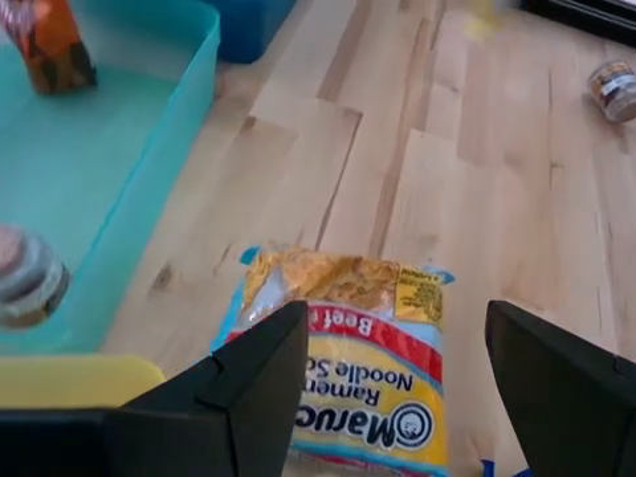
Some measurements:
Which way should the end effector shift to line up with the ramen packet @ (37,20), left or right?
left
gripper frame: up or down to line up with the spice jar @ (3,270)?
down
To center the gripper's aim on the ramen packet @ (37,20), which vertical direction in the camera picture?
up
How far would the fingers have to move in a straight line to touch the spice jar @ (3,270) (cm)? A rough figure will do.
approx. 18 cm
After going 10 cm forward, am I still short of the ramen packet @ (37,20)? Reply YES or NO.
YES
